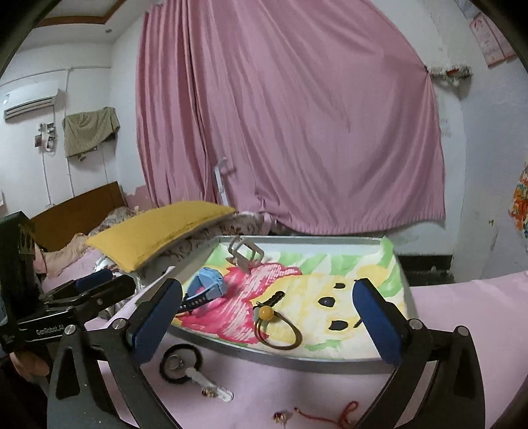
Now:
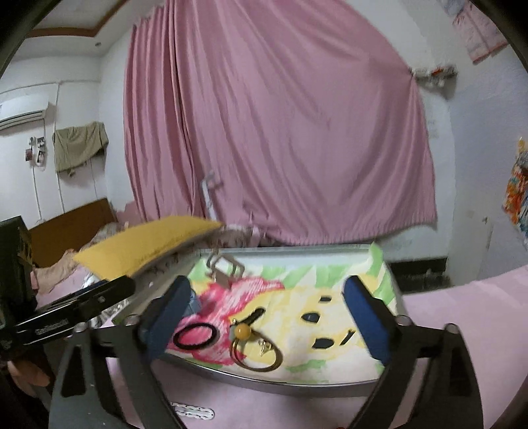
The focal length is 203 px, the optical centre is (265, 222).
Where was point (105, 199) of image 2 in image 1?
[115, 182]
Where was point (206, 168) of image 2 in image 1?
[219, 154]
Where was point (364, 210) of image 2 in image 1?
[374, 203]
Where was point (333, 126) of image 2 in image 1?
[347, 119]
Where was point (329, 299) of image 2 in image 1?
[343, 285]
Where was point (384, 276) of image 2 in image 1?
[394, 268]
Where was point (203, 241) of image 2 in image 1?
[216, 227]
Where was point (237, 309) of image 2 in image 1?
[258, 292]
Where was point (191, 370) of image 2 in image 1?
[217, 349]
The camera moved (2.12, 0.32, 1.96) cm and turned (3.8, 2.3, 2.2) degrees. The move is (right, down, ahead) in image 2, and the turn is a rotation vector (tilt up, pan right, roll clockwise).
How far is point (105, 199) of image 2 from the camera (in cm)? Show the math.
In image 1: (115, 182)
Lens distortion: too large to triangulate
Estimated depth ≈ 198.2 cm
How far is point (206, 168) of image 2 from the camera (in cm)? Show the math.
In image 1: (219, 154)
Lens distortion: small
With the camera's turn undone = (219, 154) rotated by (-3.8, -2.3, -2.2) degrees = (209, 170)
Parallax in x = 209 - 206 = 3 px, too small to triangulate
Estimated depth ≈ 143.2 cm
